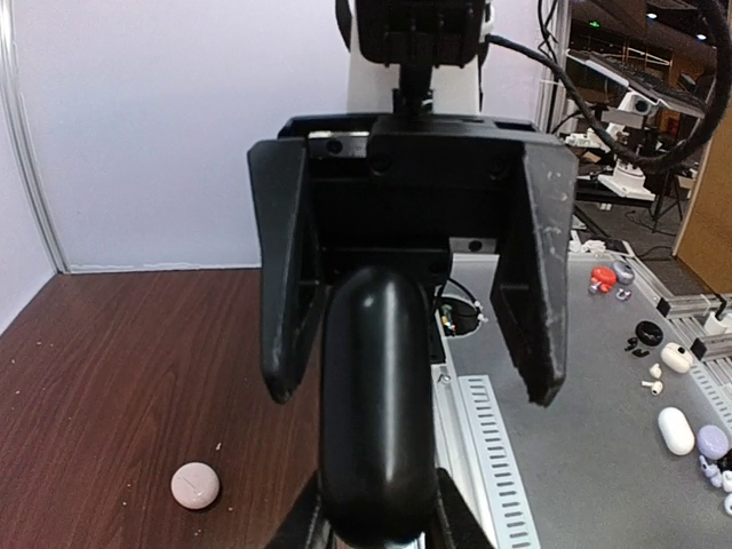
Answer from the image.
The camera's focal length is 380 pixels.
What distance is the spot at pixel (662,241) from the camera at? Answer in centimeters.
248.8

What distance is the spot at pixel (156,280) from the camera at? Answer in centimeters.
62.6

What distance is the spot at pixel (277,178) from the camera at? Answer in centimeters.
11.0

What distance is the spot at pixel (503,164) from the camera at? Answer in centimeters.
12.2

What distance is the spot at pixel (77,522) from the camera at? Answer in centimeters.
26.2

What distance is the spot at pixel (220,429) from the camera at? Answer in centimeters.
38.6

